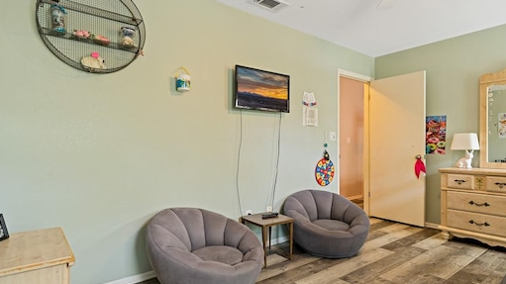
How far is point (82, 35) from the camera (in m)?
2.195
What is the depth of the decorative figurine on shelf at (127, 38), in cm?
240.4
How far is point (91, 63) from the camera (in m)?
2.273
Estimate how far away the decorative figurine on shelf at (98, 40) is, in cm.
227.5
